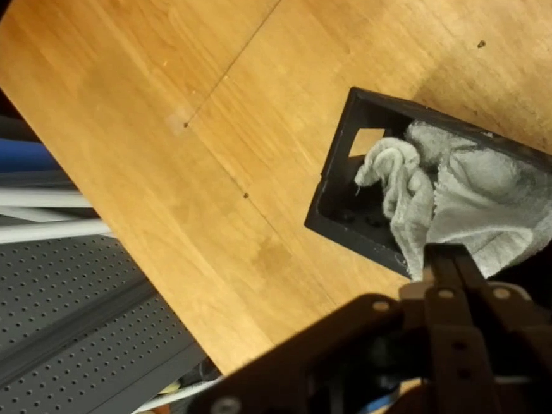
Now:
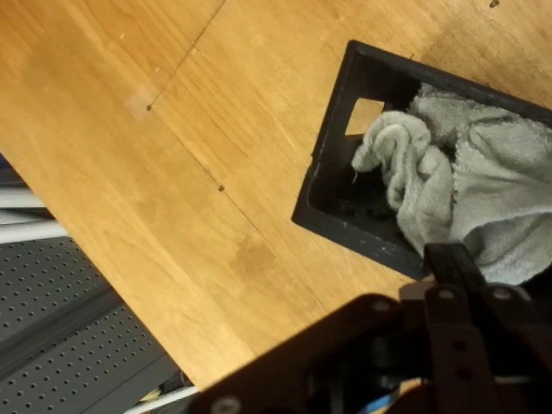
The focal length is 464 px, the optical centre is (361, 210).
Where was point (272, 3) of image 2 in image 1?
[293, 39]
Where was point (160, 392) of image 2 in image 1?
[179, 386]
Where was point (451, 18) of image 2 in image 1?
[444, 56]
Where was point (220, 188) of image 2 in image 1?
[245, 195]
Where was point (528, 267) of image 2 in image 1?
[489, 267]
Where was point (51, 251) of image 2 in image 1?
[84, 247]
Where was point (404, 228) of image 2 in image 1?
[396, 234]
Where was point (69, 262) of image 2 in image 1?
[100, 259]
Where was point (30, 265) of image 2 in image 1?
[65, 260]
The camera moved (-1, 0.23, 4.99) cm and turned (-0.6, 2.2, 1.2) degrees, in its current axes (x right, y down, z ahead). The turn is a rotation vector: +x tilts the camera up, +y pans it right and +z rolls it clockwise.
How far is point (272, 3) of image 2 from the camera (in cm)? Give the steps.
Same point in image 1: (293, 39)
Lens distortion: small
Corrected for the turn = (293, 39) rotated by (0.6, -2.2, -1.2) degrees = (271, 34)
Shift in y = 34 - 3 = 31 px
Pixels from centre = 34 - 210 = -176 px
Depth = (focal length * move down - pixels from centre * move ahead) / shift = (464 * 0.23 - (-176) * 4.99) / 31 = (106.72 - (-878.24)) / 31 = 984.96 / 31 = 31.8 cm
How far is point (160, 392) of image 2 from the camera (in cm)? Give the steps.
Same point in image 1: (179, 386)
Lens distortion: small
Corrected for the turn = (179, 386) rotated by (0.6, -2.2, -1.2) degrees = (163, 387)
Shift in y = 387 - 392 = -5 px, too small to triangulate
Estimated depth ≈ 152.2 cm
